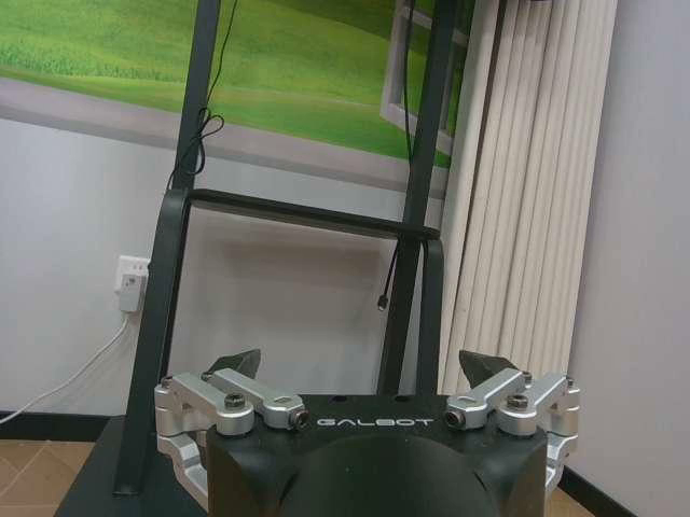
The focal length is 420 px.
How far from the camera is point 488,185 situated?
39.78 inches

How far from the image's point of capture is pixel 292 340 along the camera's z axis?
1.074 metres

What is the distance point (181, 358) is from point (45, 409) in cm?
31.2

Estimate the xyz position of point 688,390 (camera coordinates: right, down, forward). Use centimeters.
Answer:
(70.4, 26.3, 84.4)

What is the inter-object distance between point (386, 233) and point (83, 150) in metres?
0.697

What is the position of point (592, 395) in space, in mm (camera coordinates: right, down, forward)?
(635, 340, 1048)

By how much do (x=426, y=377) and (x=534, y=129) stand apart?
0.664m

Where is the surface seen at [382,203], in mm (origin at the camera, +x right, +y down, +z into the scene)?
(113, -151, 1110)

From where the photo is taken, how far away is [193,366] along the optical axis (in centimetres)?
101.9

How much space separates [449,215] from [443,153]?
0.202 metres

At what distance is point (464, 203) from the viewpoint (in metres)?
1.006

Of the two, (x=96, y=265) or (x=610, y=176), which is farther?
(x=610, y=176)

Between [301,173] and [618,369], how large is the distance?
0.895 metres

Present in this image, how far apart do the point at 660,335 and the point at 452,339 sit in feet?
1.443

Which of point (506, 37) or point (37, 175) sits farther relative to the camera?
point (506, 37)

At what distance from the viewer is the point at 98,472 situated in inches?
28.38

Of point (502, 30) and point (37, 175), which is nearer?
point (37, 175)

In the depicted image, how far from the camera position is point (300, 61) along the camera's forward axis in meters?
1.035

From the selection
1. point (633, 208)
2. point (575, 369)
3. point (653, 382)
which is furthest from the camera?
point (575, 369)

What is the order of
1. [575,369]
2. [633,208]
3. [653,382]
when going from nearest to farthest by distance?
1. [653,382]
2. [633,208]
3. [575,369]

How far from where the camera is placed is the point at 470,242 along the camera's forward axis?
101.1cm

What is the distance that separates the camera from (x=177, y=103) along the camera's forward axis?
0.974m

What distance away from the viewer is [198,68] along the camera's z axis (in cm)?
84.9
